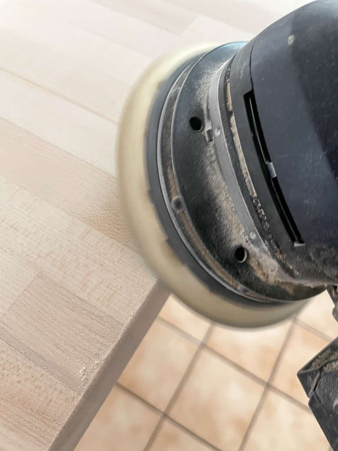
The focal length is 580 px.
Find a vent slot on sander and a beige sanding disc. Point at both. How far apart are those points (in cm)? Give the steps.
Vent slot on sander: at (270, 170), depth: about 25.3 cm
Beige sanding disc: at (151, 220), depth: about 28.0 cm
Offset in the image plane: about 5.7 cm
Depth offset = 28.0 - 25.3 = 2.7 cm
Total distance = sqrt(offset in the image plane^2 + depth offset^2) = sqrt(5.7^2 + 2.7^2) = 6.3 cm
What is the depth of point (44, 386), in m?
0.270
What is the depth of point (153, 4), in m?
0.367
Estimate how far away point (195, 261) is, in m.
0.277
